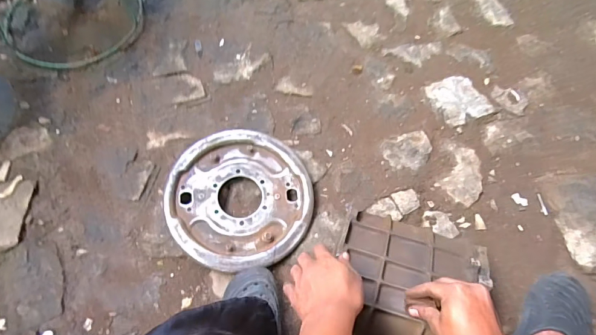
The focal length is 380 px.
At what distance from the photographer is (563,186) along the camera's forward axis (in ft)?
2.761

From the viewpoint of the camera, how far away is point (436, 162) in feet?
2.857

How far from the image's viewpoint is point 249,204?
0.818 meters

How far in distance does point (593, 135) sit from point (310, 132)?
2.195ft

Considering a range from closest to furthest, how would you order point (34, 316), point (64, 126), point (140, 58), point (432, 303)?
point (432, 303) < point (34, 316) < point (64, 126) < point (140, 58)

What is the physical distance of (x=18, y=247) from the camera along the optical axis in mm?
742

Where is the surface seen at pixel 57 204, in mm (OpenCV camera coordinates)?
(-504, 78, 792)

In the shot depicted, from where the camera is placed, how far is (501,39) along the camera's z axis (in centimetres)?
103.4

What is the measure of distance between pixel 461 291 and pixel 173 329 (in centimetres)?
34.0

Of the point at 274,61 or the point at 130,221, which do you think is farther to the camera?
the point at 274,61

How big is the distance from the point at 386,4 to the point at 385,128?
40.7 centimetres

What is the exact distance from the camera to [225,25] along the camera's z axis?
1023 millimetres

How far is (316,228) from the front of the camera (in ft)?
2.567

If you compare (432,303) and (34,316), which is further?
(34,316)

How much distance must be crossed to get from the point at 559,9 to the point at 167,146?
1144 millimetres

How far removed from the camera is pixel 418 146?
2.903ft

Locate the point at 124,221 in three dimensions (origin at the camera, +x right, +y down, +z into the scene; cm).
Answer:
(-36.1, 11.1, 78.5)

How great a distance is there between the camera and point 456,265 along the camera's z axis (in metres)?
0.613

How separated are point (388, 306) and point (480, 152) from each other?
1.640 ft

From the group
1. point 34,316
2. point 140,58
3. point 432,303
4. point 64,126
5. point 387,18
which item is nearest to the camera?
point 432,303

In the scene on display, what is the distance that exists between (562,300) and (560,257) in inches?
4.45

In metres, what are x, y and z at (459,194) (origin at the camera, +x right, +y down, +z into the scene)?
(0.357, 0.060, 0.837)
